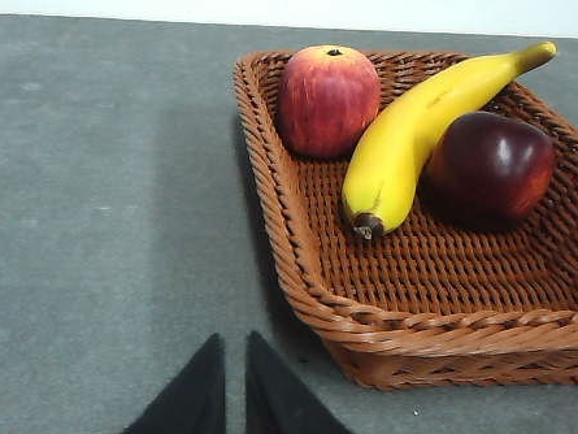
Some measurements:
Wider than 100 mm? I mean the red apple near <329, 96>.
no
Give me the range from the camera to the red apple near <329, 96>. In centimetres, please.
37.7 cm
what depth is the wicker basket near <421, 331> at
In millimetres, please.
212 mm
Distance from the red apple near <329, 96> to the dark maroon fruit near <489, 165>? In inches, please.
4.2 in
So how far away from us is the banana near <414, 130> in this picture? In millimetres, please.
368 mm
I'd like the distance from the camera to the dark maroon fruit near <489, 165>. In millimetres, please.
319 mm
